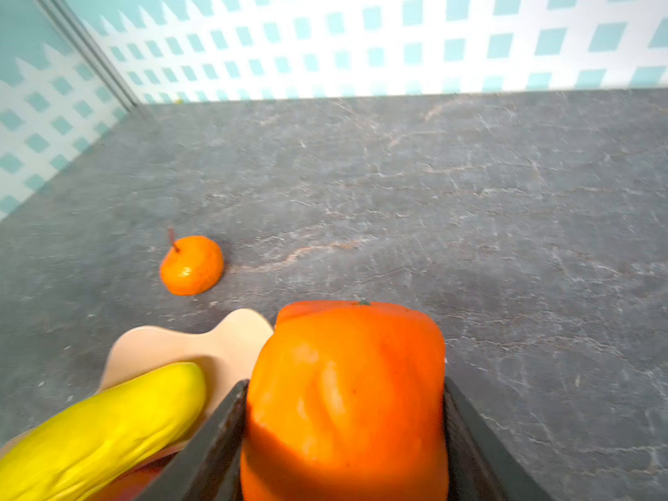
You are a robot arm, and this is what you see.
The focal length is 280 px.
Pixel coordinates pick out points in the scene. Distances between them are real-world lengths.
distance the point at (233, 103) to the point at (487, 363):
59.3 cm
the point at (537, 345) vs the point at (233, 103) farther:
the point at (233, 103)
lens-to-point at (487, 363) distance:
20.9 cm
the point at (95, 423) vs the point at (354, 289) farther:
the point at (354, 289)
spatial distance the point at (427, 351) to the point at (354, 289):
18.6 cm
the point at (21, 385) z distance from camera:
30.8 cm
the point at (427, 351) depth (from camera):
8.5 cm
